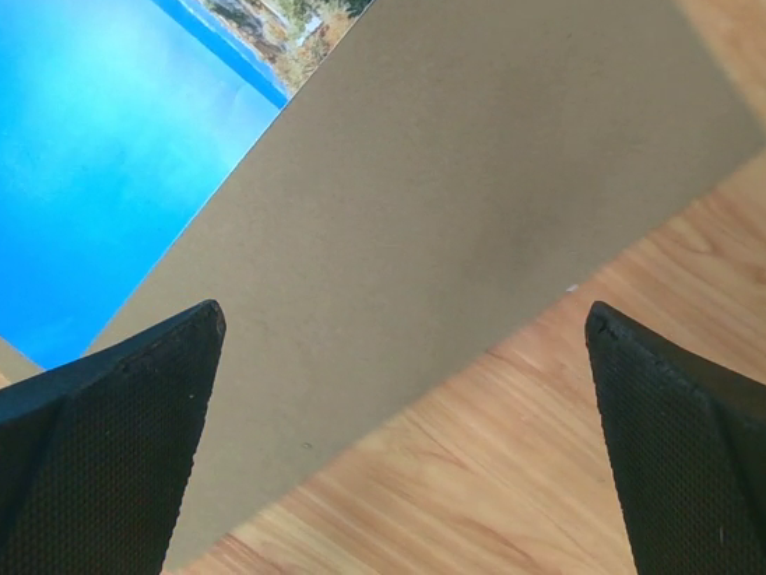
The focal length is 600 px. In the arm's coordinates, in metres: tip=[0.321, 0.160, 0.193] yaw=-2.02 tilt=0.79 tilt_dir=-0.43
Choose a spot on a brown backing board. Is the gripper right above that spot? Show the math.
Brown backing board: pixel (520, 116)
Where the gripper would land: (422, 249)
Offset right in the image ≈ 0.050 m
Offset up in the image ≈ 0.069 m
Image right, in the arm's axes = (cos(yaw), sin(yaw)) = (cos(-2.02), sin(-2.02)) = (-0.434, -0.901)
Image up, in the arm's axes = (-sin(yaw), cos(yaw)) = (0.901, -0.434)
Move = offset right × image right + offset up × image up = 0.050 × (-0.434, -0.901) + 0.069 × (0.901, -0.434) = (0.040, -0.075) m
New position = tip + move = (0.321, 0.160) + (0.040, -0.075) = (0.361, 0.085) m
Length of the move = √(0.040² + (-0.075)²) = 0.085 m
Lined up (within 0.02 m)? 0.085 ≥ 0.02, so no
